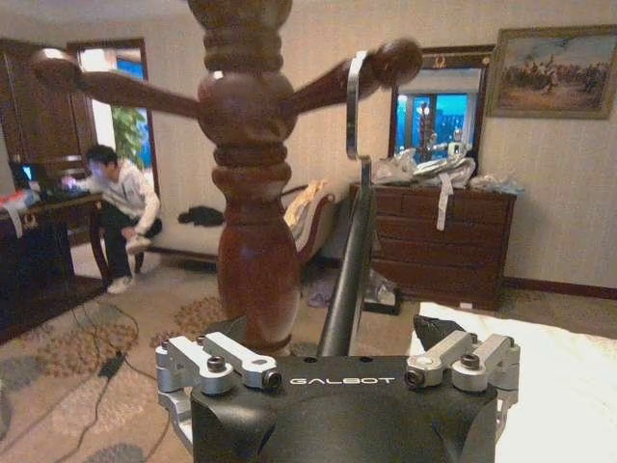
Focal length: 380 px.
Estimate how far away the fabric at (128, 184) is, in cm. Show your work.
Physical size ≈ 34.3 cm
Edge pixels: (113, 204), (139, 170)
Size in pixels = √((139 − 113)² + (204 − 170)²) = 43 px
Depth = focal length × physical size / size in pixels = 380 × 34.3 / 43 = 303.1 cm
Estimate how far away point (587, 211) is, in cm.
298.4
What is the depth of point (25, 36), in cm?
377.5
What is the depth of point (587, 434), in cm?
92.7
